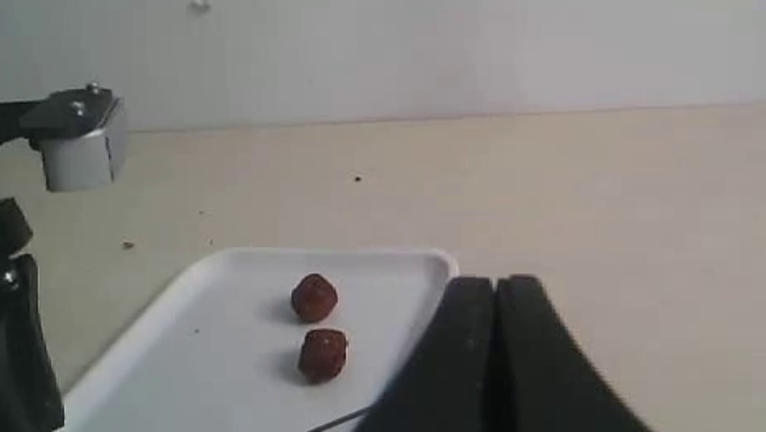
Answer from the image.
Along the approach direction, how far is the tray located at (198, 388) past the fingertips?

The forward offset of the tray located at (198, 388) from the gripper's fingertips along the gripper's pointing direction is 248 millimetres.

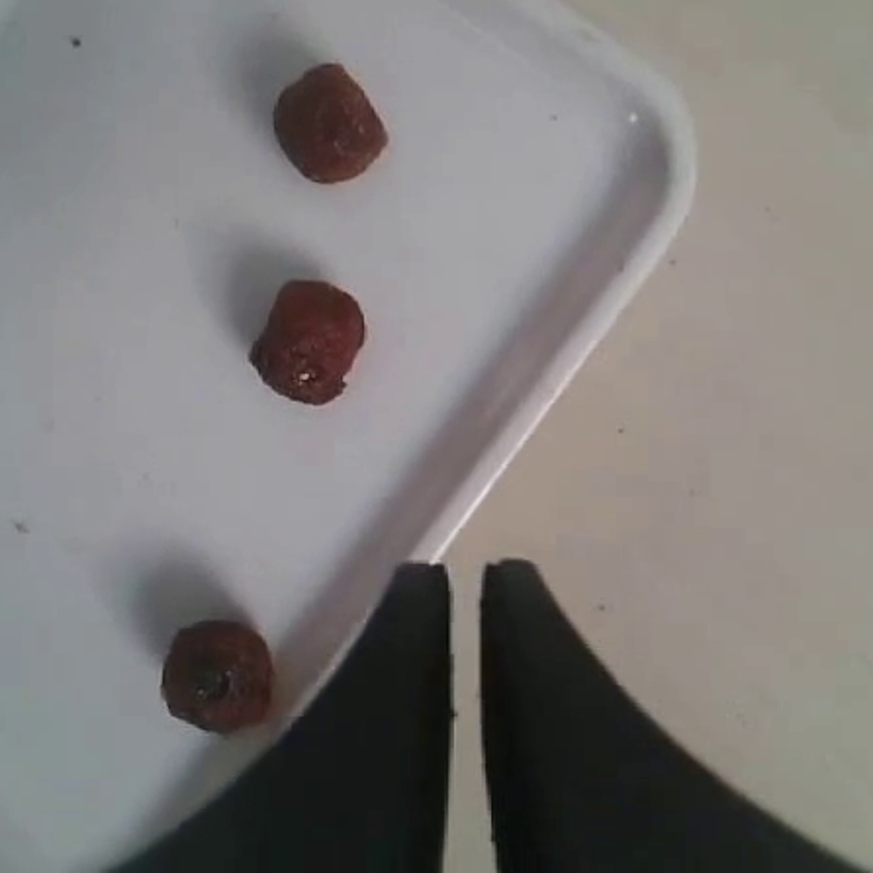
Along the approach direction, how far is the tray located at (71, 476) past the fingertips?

The forward offset of the tray located at (71, 476) from the gripper's fingertips along the gripper's pointing direction is 122 millimetres.

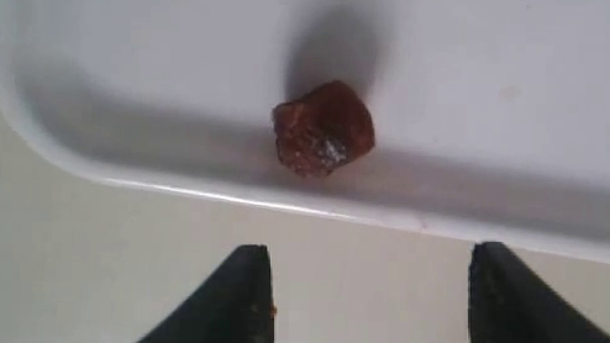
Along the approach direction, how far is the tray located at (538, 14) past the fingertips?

The forward offset of the tray located at (538, 14) from the gripper's fingertips along the gripper's pointing direction is 59 millimetres.

